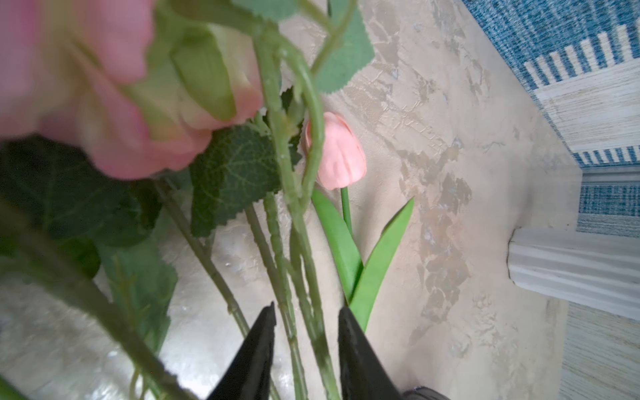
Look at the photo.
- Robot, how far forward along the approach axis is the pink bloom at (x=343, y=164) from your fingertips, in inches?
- About 2.3 inches, forward only.
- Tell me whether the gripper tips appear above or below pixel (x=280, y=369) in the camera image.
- The gripper tips appear above pixel (x=280, y=369) in the camera image.
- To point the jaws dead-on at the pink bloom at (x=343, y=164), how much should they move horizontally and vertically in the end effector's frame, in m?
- Move the gripper 0.019 metres right and 0.045 metres up.
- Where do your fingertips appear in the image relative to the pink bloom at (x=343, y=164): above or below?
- In the image, the fingertips are below the pink bloom at (x=343, y=164).
